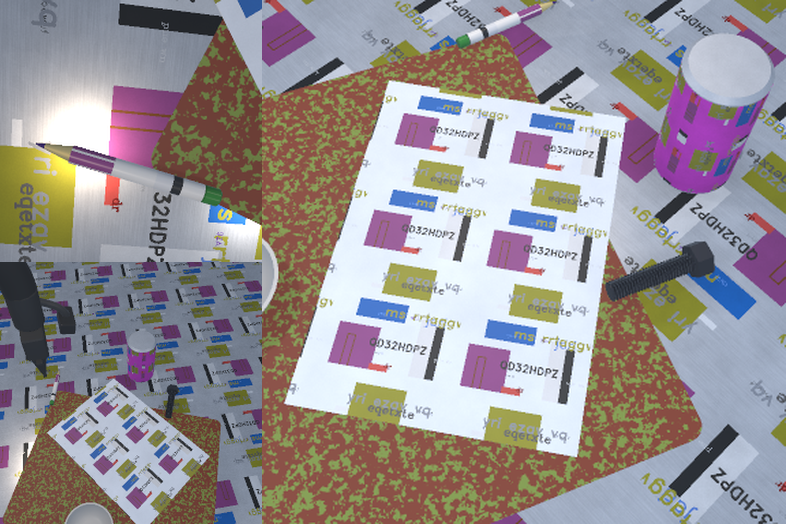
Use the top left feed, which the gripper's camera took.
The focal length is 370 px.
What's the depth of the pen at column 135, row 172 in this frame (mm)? 195 mm
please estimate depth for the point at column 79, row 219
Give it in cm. 21.1 cm
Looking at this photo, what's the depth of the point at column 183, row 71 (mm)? 195 mm
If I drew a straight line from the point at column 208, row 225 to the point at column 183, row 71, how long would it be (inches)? 3.6 in
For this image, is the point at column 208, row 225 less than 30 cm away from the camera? yes
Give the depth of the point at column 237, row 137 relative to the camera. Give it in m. 0.200 m
